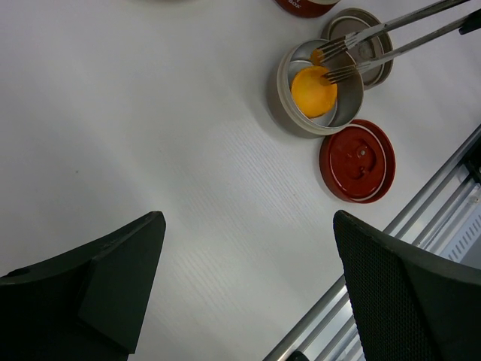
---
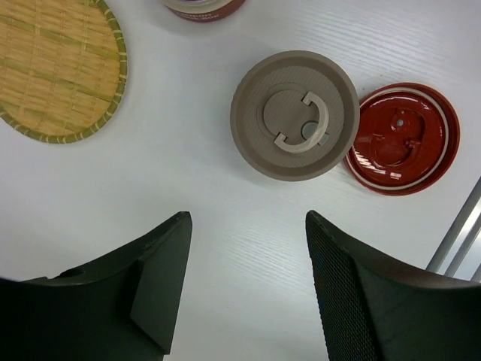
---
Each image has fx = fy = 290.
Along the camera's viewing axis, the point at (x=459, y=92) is 30.0 cm out.
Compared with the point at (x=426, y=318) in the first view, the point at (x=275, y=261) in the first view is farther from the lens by 29.1 cm.
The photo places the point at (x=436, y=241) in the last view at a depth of 33.3 cm.
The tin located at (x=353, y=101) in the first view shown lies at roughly 37.5 cm from the camera.
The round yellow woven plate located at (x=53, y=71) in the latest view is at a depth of 32.9 cm.
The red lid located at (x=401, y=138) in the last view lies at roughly 31.0 cm from the camera.
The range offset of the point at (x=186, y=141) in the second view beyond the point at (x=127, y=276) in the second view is 26.3 cm.
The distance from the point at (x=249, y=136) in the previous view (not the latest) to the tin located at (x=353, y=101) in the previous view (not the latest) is 14.2 cm.
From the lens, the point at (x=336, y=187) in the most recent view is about 33.2 cm away.
